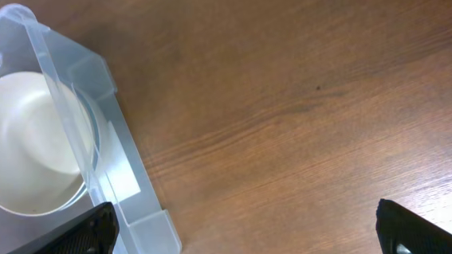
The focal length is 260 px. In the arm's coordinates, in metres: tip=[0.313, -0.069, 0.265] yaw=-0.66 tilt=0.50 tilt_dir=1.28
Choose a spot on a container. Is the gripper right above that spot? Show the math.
Container: at (41, 59)
Spot straight below the gripper: (280, 153)
Gap right in the picture ≈ -0.259 m
Gap up in the picture ≈ 0.110 m
Picture right, in the arm's axes = (cos(yaw), sin(yaw)) = (cos(-0.66), sin(-0.66)) = (0.790, -0.613)
Picture up, in the arm's axes = (-sin(yaw), cos(yaw)) = (0.613, 0.790)
Move = gap right × picture right + gap up × picture up = -0.259 × (0.790, -0.613) + 0.110 × (0.613, 0.790) = (-0.137, 0.246) m
Goal = tip + move = (0.313, -0.069) + (-0.137, 0.246) = (0.176, 0.177) m
Distance to move = √((-0.137)² + 0.246²) = 0.282 m
Lined up (within 0.02 m)? 0.282 ≥ 0.02, so no
